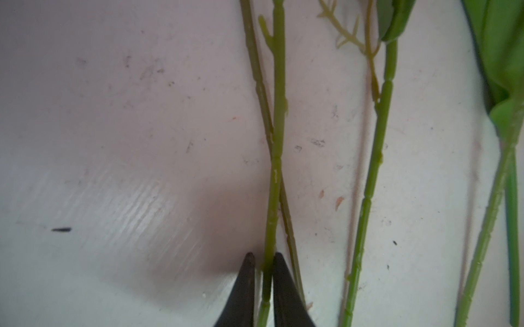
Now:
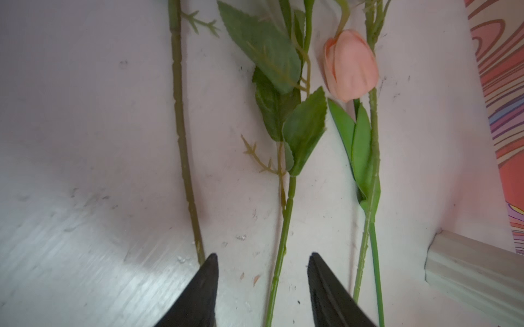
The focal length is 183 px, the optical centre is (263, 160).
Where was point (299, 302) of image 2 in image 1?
[395, 242]
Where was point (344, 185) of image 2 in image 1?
[464, 83]
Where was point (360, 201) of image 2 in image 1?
[492, 108]
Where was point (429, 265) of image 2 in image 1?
out of view
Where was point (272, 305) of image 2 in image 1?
[361, 238]
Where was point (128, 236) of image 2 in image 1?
[189, 123]
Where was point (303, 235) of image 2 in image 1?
[402, 151]
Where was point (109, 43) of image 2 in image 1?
out of view
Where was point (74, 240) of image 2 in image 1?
[135, 120]
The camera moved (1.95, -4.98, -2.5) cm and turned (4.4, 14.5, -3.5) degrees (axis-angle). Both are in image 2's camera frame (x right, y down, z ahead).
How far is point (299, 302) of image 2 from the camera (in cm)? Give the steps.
Match in image 1: (395, 242)
Lens distortion: small, but non-square pixels can throw off triangulation
Depth by eye ~ 15.7 cm
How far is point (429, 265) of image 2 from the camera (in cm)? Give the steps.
Match in image 1: out of view, so can't triangulate
Depth by eye ~ 25.8 cm
